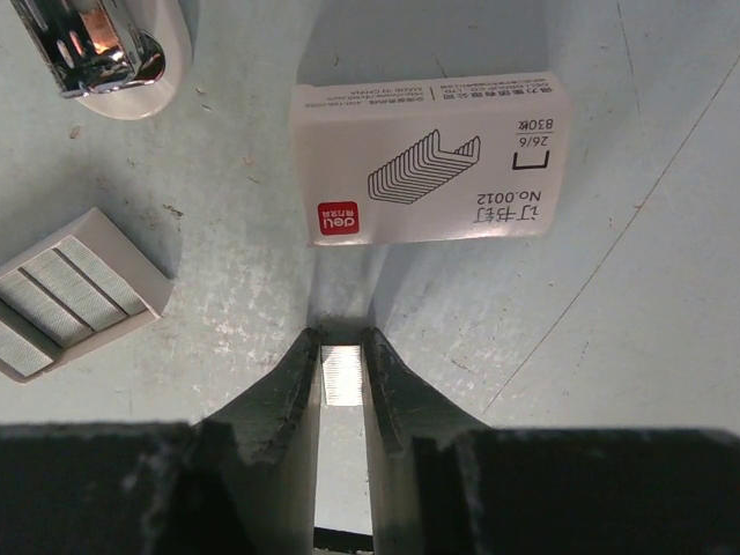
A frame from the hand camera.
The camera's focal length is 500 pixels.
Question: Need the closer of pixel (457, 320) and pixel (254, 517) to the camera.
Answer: pixel (254, 517)

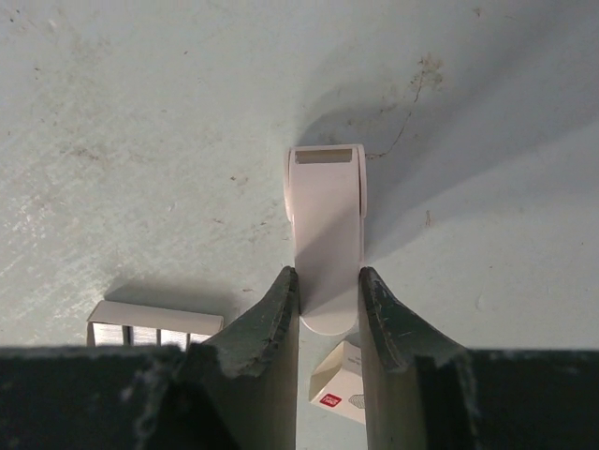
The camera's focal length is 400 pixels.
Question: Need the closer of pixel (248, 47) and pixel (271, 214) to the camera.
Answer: pixel (248, 47)

